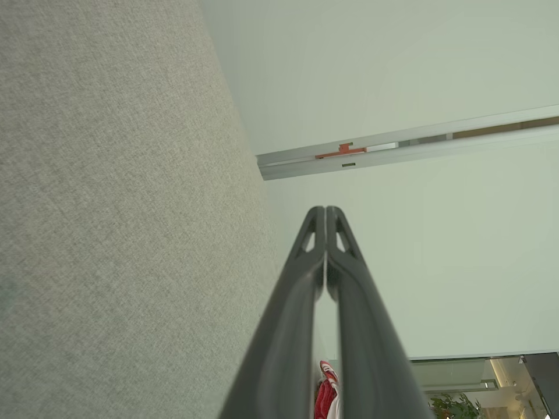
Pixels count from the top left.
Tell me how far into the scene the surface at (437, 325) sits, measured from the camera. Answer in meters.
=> 1.008 meters
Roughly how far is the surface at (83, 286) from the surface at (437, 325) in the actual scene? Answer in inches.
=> 45.7 inches
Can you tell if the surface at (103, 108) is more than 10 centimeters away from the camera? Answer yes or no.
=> Yes
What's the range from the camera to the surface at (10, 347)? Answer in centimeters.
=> 14.3 centimeters
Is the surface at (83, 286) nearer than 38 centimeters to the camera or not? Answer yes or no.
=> Yes
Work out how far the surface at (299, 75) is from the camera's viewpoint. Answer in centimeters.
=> 64.1 centimeters
